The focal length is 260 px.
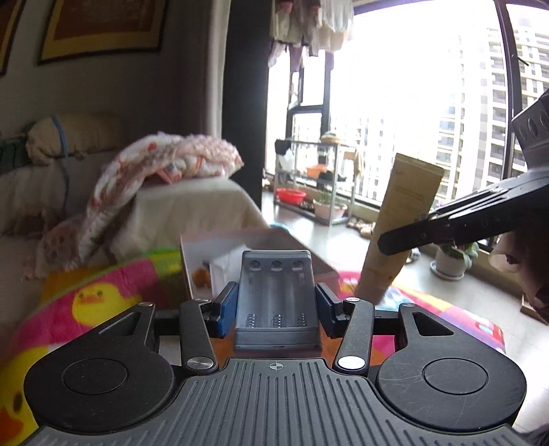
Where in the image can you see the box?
(220, 254)

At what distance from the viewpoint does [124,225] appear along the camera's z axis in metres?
0.44

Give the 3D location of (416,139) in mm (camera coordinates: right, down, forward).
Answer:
(1276, -783, 1972)

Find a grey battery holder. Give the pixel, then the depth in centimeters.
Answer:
(276,302), 13.3 centimeters

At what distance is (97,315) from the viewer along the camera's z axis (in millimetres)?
285

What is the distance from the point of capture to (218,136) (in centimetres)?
86.2

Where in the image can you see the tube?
[398,222]

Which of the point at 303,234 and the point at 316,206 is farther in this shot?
the point at 316,206

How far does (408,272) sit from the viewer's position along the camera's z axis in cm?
155.9

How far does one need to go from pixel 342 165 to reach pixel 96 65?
2164 mm

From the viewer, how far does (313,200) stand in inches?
98.80

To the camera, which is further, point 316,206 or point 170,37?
point 316,206

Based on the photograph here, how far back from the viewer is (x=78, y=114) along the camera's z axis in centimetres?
78.2

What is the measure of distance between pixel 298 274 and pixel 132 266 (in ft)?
1.31

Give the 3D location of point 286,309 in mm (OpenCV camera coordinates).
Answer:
(6, 43, 129)

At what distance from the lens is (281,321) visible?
12.3cm

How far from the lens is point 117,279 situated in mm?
383

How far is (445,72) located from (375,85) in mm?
744

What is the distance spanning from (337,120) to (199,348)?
284.4 cm

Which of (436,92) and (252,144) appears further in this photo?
(436,92)
